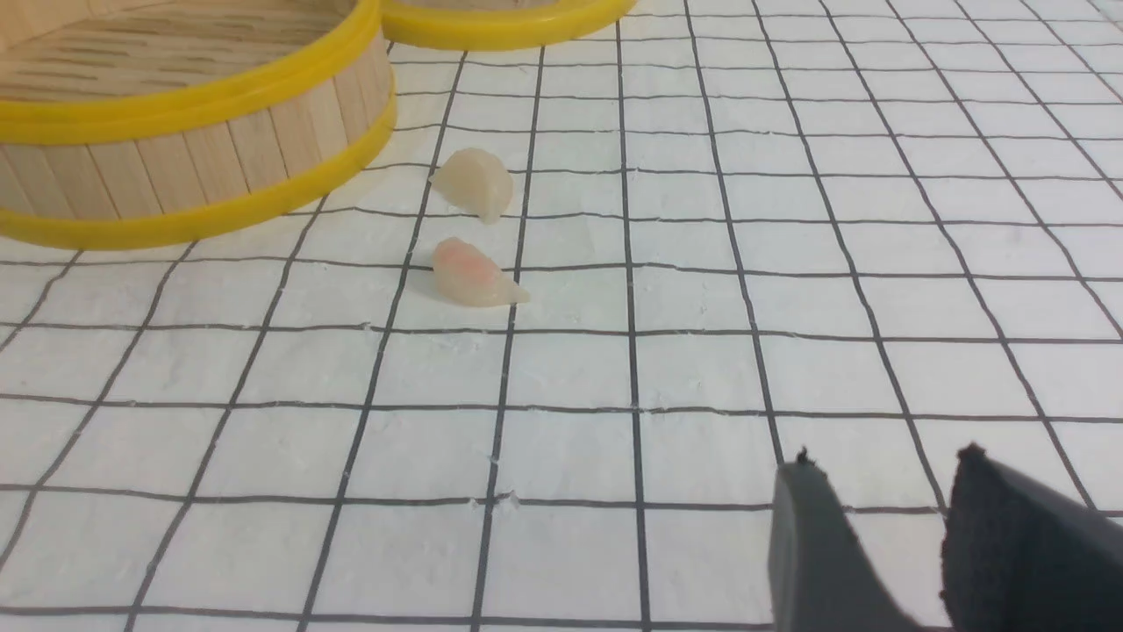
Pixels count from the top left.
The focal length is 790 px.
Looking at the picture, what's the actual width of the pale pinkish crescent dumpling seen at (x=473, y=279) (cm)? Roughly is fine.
Around 2 centimeters.

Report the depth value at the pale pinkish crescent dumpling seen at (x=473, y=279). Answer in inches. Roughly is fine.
Around 12 inches.

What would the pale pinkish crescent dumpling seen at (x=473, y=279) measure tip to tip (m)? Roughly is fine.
Around 0.04 meters.

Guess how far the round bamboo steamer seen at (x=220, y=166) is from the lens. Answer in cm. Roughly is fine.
Around 34 centimeters.

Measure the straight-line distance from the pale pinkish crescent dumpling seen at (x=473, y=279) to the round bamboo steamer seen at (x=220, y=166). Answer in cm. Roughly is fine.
Around 12 centimeters.

